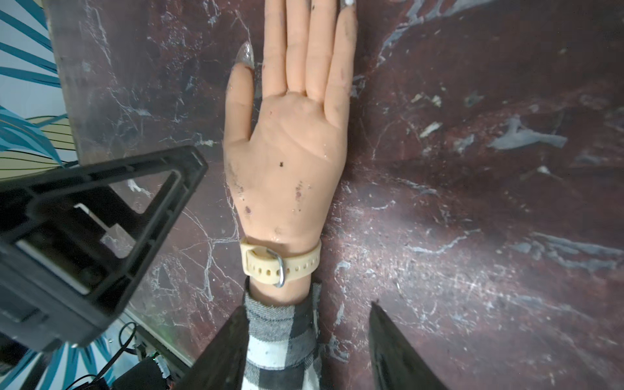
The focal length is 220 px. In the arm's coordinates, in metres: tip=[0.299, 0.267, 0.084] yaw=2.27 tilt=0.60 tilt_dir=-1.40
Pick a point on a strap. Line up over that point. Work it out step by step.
Strap: pixel (261, 264)
Spot straight below the gripper: (360, 251)
Error right in the picture ≈ -0.048 m
Error up in the picture ≈ -0.001 m
Picture right, in the arm's axes = (cos(yaw), sin(yaw)) = (cos(2.27), sin(2.27)) = (-0.644, 0.765)
Picture up, in the arm's axes = (-sin(yaw), cos(yaw)) = (-0.765, -0.644)
Move = error right × picture right + error up × picture up = -0.048 × (-0.644, 0.765) + (-0.001) × (-0.765, -0.644) = (0.032, -0.036) m
New position = tip + move = (0.299, 0.267) + (0.032, -0.036) = (0.331, 0.231) m
Distance to move = √(0.032² + (-0.036)²) = 0.048 m
Lined up before the move (within 0.02 m)? 0.048 ≥ 0.02, so no
